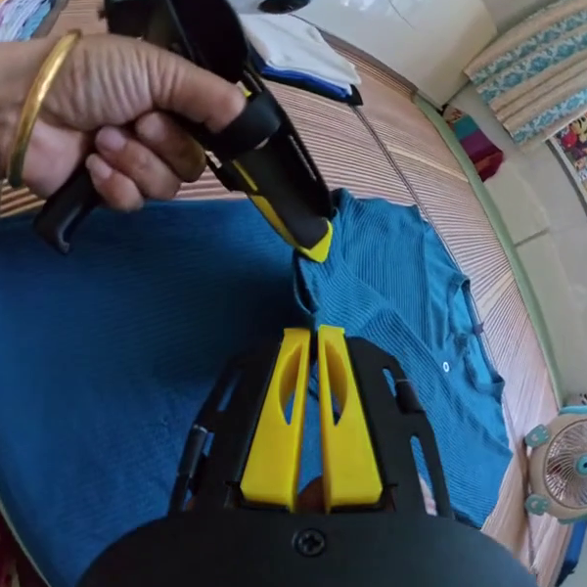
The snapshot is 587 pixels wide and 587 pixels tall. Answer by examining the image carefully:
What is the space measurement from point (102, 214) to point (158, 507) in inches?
10.58

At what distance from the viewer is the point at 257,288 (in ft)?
0.941

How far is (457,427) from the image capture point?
0.372m

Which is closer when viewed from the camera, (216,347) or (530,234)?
(216,347)

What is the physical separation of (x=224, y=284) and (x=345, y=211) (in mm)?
205

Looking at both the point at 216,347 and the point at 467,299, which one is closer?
the point at 216,347

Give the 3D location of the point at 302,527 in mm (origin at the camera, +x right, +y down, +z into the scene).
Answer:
(1, 46, 42)

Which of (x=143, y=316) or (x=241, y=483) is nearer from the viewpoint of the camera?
(x=241, y=483)

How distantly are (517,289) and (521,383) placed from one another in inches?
20.56

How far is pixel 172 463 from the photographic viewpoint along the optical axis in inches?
7.45

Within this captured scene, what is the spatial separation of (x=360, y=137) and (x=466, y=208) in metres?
0.552

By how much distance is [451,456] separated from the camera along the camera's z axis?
0.338 meters

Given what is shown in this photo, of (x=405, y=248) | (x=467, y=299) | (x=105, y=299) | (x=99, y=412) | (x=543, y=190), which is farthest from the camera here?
(x=543, y=190)

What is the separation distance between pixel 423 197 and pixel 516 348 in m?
0.580

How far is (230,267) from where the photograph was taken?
0.280m

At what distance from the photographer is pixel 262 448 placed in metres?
0.065

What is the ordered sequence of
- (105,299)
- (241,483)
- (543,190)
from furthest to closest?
(543,190), (105,299), (241,483)

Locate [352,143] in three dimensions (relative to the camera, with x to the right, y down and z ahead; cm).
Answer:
(12.8, -34.4, 57.3)

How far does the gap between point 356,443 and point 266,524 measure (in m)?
0.033

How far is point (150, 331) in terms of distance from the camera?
8.77 inches

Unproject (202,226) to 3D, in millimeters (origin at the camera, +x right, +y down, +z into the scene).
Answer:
(-95, -71, 278)

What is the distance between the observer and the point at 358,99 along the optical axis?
2.269 ft

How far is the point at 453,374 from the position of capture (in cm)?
41.0
